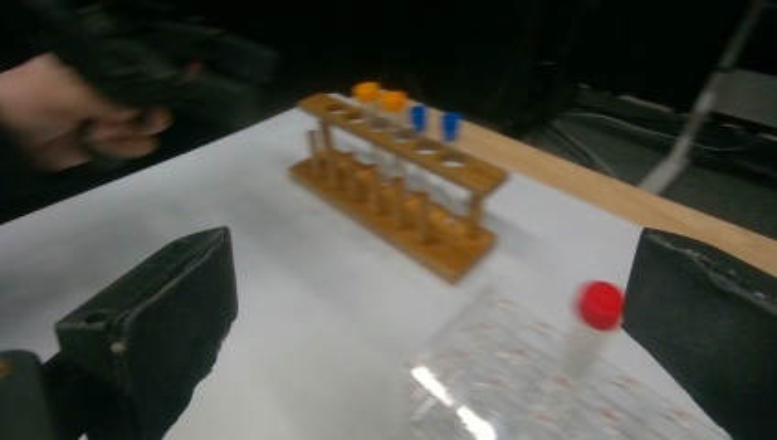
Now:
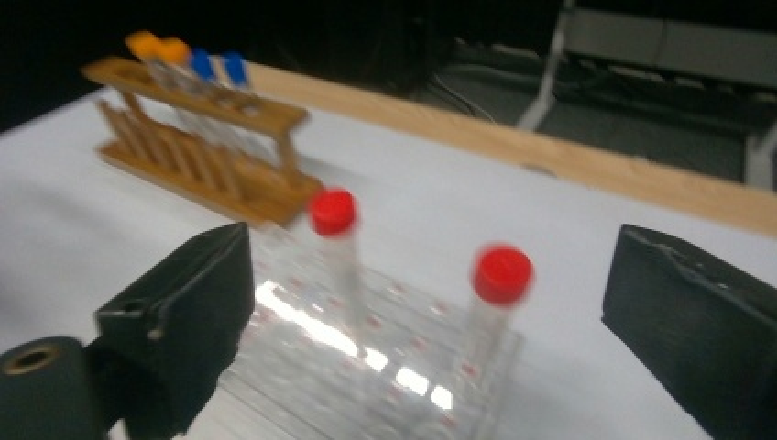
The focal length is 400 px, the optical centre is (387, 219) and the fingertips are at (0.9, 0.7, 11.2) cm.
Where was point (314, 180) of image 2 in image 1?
[491, 234]
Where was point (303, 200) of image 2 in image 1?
[478, 251]
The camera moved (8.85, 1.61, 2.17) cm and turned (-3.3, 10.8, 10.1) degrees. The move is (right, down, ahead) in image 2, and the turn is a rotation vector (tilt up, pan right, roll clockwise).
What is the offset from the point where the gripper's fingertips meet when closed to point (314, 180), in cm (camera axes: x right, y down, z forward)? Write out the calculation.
Match in image 1: (491, 234)
Lens distortion: small
With the camera's turn undone = (491, 234) rotated by (3.3, -10.8, -10.1) degrees = (413, 199)
Parallax in x = 413 − 314 = 99 px
Pixels from centre = 413 − 387 = 26 px
Depth = (focal length × move right − pixels from centre × move ahead) / parallax = (400 × 8.85 − 26 × 2.17) / 99 = (3540 − 56.42) / 99 = 3483.58 / 99 = 35.2 cm
Right of the camera = (x − centre x) × depth / focal length = (314 − 387) × 35.2 / 400 = -6.4 cm
Down from the camera = (y − centre y) × depth / focal length = (180 − 219) × 35.2 / 400 = -3.4 cm
Offset = (right, down, depth) − fingertips = (-6.4, -3.4, 35.2) − (0.9, 0.7, 11.2) = (-7.3, -4.1, 24.0) cm
Would the fingertips close on that exact spot? no
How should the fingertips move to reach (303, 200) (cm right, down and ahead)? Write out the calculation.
Match in image 1: (478, 251)
Lens distortion: small
With the camera's turn undone = (478, 251) rotated by (3.3, -10.8, -10.1) degrees = (403, 218)
Parallax in x = 403 − 303 = 100 px
Pixels from centre = 403 − 387 = 16 px
Depth = (focal length × move right − pixels from centre × move ahead) / parallax = (400 × 8.85 − 16 × 2.17) / 100 = (3540 − 34.72) / 100 = 3505.28 / 100 = 35.1 cm
Right of the camera = (x − centre x) × depth / focal length = (303 − 387) × 35.1 / 400 = -7.4 cm
Down from the camera = (y − centre y) × depth / focal length = (200 − 219) × 35.1 / 400 = -1.7 cm
Offset = (right, down, depth) − fingertips = (-7.4, -1.7, 35.1) − (0.9, 0.7, 11.2) = (-8.3, -2.4, 23.9) cm
Would the fingertips close on that exact spot? no
